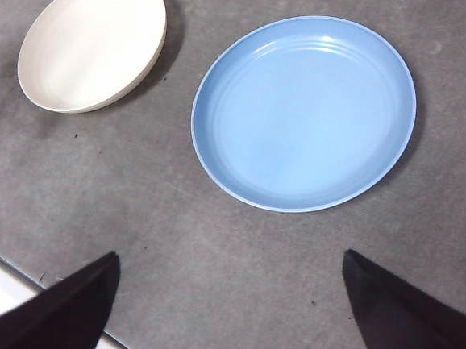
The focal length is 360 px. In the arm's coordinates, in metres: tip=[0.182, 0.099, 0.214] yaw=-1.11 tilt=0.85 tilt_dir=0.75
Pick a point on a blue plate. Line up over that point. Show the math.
Blue plate: pixel (305, 113)
Where the gripper would land: (307, 310)
Gap right in the picture ≈ 0.015 m
Gap up in the picture ≈ 0.177 m
Picture right, in the arm's axes = (cos(yaw), sin(yaw)) = (cos(-1.11), sin(-1.11)) = (0.445, -0.896)
Picture up, in the arm's axes = (-sin(yaw), cos(yaw)) = (0.896, 0.445)
Move = gap right * picture right + gap up * picture up = 0.015 * (0.445, -0.896) + 0.177 * (0.896, 0.445) = (0.165, 0.065) m
Goal = tip + move = (0.182, 0.099) + (0.165, 0.065) = (0.347, 0.164) m
Distance to move = sqrt(0.165^2 + 0.065^2) = 0.177 m
Lined up to begin with (within 0.02 m)? 0.177 >= 0.02, so no
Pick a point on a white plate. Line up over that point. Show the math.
White plate: pixel (92, 44)
Where the gripper would land: (307, 310)
Gap right in the picture ≈ -0.237 m
Gap up in the picture ≈ 0.318 m
Picture right, in the arm's axes = (cos(yaw), sin(yaw)) = (cos(-1.11), sin(-1.11)) = (0.445, -0.896)
Picture up, in the arm's axes = (-sin(yaw), cos(yaw)) = (0.896, 0.445)
Move = gap right * picture right + gap up * picture up = -0.237 * (0.445, -0.896) + 0.318 * (0.896, 0.445) = (0.179, 0.354) m
Goal = tip + move = (0.182, 0.099) + (0.179, 0.354) = (0.361, 0.453) m
Distance to move = sqrt(0.179^2 + 0.354^2) = 0.397 m
Lined up to begin with (within 0.02 m)? 0.397 >= 0.02, so no
